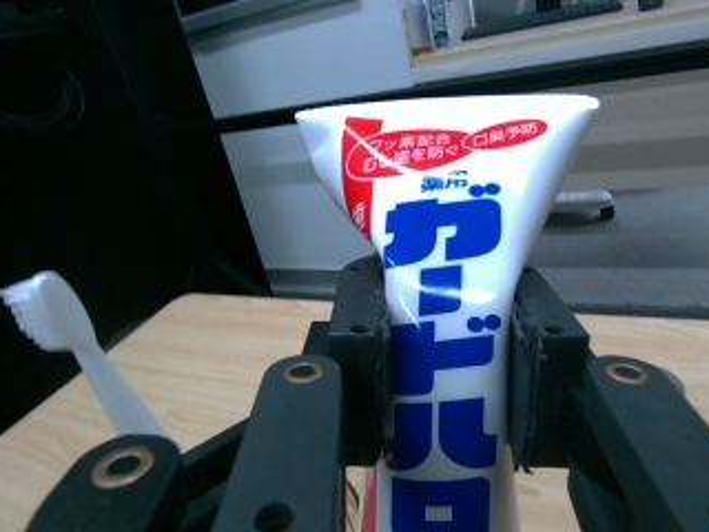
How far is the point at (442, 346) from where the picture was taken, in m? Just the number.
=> 0.085
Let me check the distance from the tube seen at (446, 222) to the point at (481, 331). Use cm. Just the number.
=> 2.1
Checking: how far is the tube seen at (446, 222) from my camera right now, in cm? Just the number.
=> 8.8
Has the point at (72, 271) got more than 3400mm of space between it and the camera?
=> No
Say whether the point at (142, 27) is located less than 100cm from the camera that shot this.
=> No
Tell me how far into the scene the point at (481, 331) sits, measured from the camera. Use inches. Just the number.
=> 3.3
